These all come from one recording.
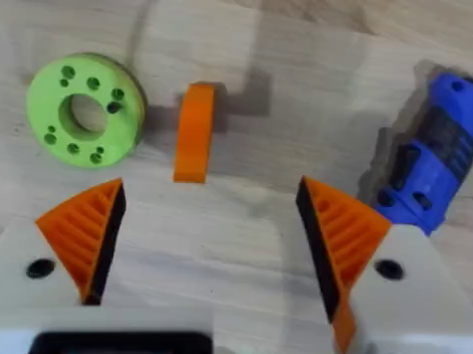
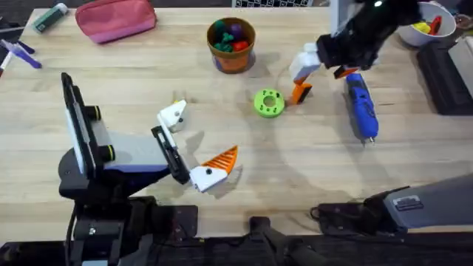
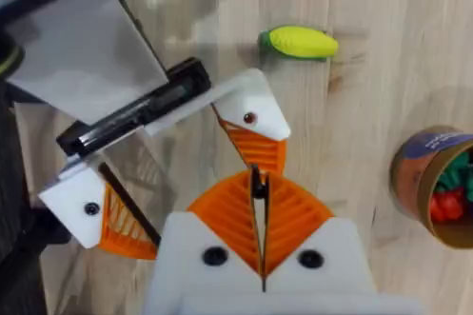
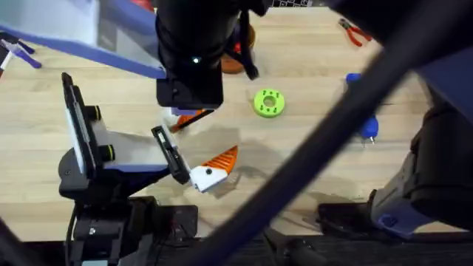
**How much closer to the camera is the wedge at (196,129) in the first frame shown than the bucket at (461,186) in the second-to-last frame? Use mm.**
201

